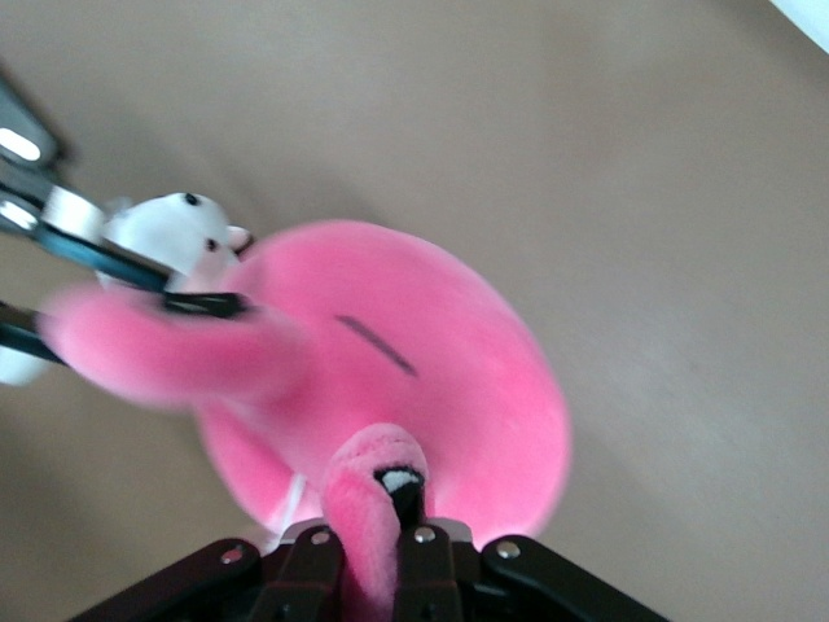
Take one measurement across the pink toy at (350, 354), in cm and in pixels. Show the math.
Physical span ≈ 10.8 cm
Opposite edges: (230, 487), (443, 252)
Span in the image = sqrt((443 - 230)^2 + (487 - 252)^2) = 317 px
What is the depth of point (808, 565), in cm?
47.3
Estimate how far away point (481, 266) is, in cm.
51.8
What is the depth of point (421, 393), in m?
0.149
